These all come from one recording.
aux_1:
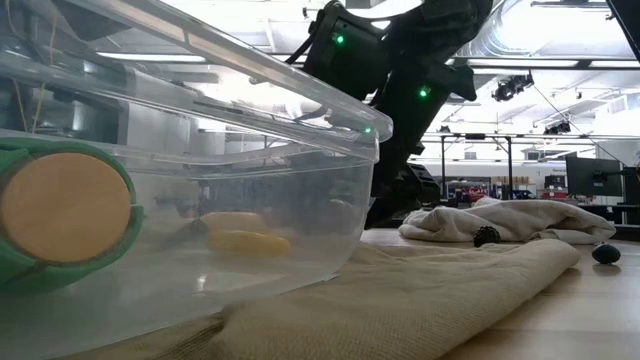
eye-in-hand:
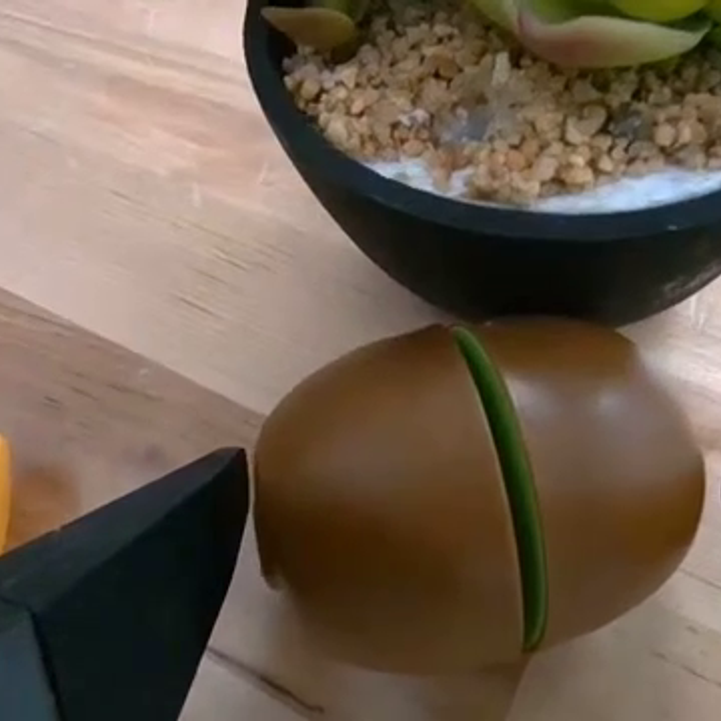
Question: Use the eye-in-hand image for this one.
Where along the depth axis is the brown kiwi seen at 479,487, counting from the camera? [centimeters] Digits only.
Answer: 7.7

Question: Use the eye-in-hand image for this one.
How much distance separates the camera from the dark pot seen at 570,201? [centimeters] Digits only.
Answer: 8.2

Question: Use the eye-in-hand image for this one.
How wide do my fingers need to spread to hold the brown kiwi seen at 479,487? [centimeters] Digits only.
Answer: 6.1

